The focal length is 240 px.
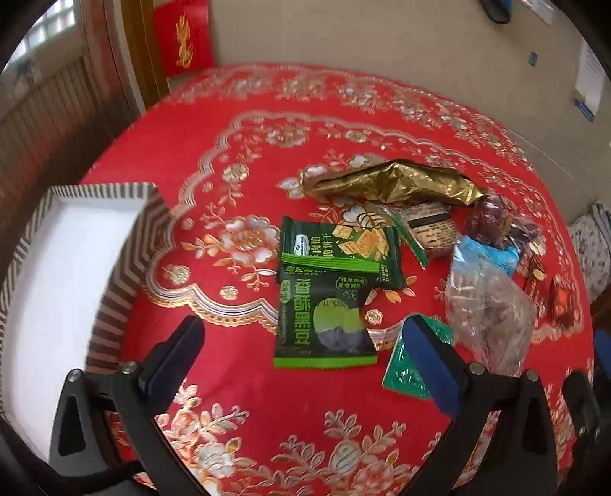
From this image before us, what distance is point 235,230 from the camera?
0.183 metres

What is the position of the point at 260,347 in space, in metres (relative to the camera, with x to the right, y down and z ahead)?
(-0.027, 0.061, 0.140)

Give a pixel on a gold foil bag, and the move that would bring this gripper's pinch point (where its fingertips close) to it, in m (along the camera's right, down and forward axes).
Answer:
(390, 183), offset (0.077, -0.094, 0.059)

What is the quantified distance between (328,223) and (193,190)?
13.4cm

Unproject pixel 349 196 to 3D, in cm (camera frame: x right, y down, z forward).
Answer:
(4.2, -4.9, 20.1)

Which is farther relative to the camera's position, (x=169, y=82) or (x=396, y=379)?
(x=169, y=82)

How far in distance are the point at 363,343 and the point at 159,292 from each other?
0.149m

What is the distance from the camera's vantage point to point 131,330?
13.5 centimetres

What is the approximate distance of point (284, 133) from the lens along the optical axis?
0.844ft

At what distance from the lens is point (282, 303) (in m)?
0.141

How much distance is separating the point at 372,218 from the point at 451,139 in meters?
0.261

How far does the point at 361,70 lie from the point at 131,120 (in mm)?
641

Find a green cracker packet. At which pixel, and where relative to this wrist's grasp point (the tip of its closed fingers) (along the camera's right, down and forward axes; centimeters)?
(340, 252), offset (2.7, -3.4, 3.4)

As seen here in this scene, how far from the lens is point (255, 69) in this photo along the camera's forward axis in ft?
1.360

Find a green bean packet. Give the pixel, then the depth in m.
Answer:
(325, 324), 0.135 m

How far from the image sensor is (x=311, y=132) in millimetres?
261

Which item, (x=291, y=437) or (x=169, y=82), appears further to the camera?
(x=169, y=82)

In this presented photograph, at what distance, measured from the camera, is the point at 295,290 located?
14.1cm

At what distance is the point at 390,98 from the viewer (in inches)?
13.93

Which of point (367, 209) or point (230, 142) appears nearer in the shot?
point (367, 209)
